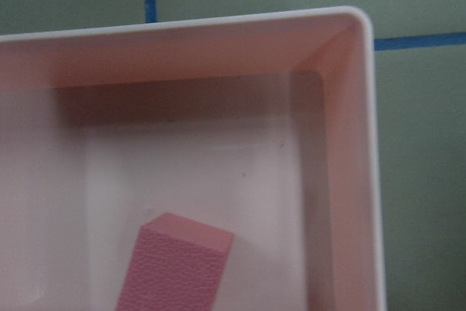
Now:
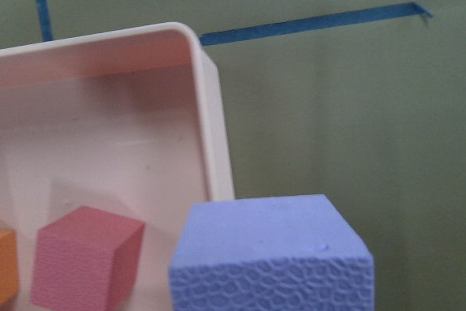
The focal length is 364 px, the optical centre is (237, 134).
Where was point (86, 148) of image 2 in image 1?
[178, 150]
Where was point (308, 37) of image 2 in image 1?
[419, 55]
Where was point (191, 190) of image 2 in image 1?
[289, 202]
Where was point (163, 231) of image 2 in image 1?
[253, 246]
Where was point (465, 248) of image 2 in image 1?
out of view
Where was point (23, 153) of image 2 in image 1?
[108, 151]
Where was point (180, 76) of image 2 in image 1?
[286, 84]
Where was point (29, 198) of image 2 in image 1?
[107, 201]
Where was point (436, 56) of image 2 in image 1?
out of view
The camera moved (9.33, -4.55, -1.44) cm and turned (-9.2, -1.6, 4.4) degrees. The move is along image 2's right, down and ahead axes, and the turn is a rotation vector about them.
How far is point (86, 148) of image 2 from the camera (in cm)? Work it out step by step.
Same point in image 1: (178, 150)
Lens distortion: small
Without the rotation = (178, 150) rotated by (9.2, 1.6, -4.4) degrees = (187, 96)
Parallax in x = 187 - 86 = 101 px
Pixels from centre = 187 - 237 = -50 px
Depth = (focal length × move right - pixels from centre × move ahead) / parallax = (364 × 9.33 - (-50) × (-1.44)) / 101 = (3396.12 - 72) / 101 = 3324.12 / 101 = 32.9 cm
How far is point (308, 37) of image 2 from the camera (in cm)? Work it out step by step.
Same point in image 1: (419, 55)
Lens distortion: small
Without the rotation = (419, 55) rotated by (9.2, 1.6, -4.4) degrees = (433, -26)
Parallax in x = 433 - 308 = 125 px
Pixels from centre = 433 - 237 = 196 px
Depth = (focal length × move right - pixels from centre × move ahead) / parallax = (364 × 9.33 - 196 × (-1.44)) / 125 = (3396.12 - (-282.24)) / 125 = 3678.36 / 125 = 29.4 cm
